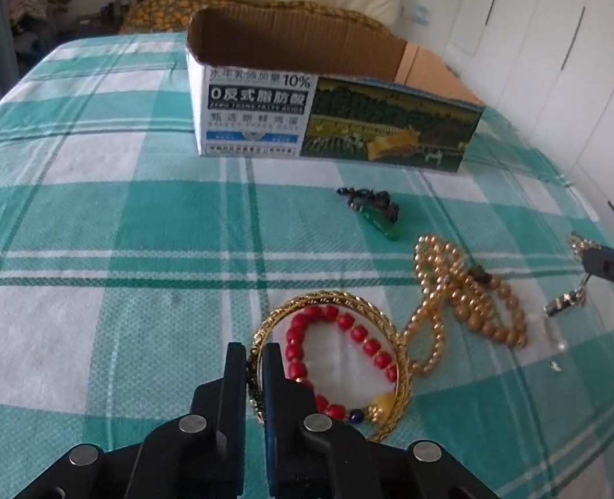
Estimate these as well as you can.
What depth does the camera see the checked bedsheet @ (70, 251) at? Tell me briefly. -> 182 mm or so.
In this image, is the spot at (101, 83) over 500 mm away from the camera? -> no
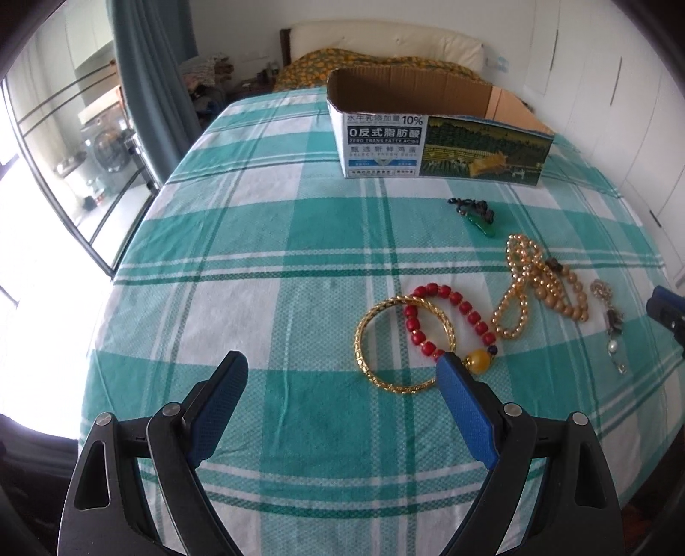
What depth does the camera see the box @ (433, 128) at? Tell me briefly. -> 225 mm or so.
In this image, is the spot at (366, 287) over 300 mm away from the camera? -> no
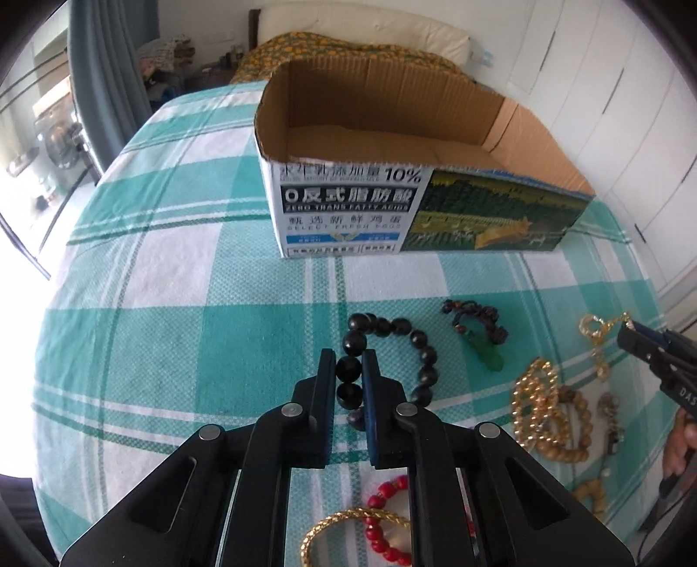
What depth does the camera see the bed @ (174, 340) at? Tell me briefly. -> 157 mm or so.
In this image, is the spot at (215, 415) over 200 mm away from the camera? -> no
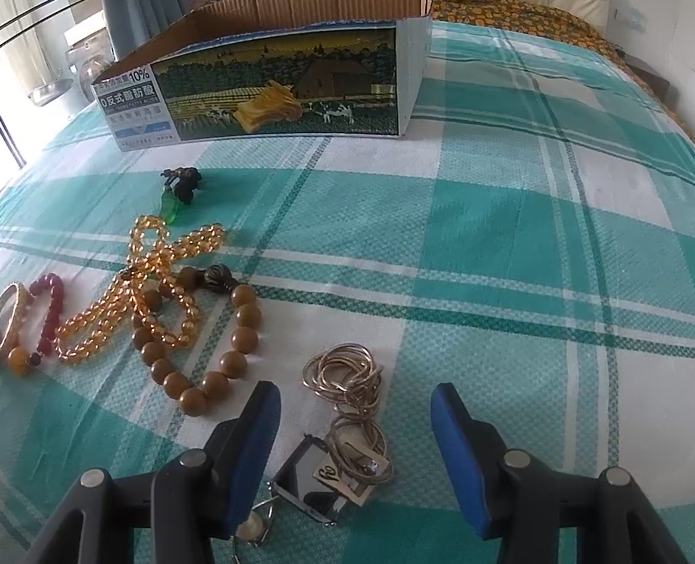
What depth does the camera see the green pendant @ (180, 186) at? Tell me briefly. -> 207 mm or so.
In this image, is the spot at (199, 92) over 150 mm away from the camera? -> yes
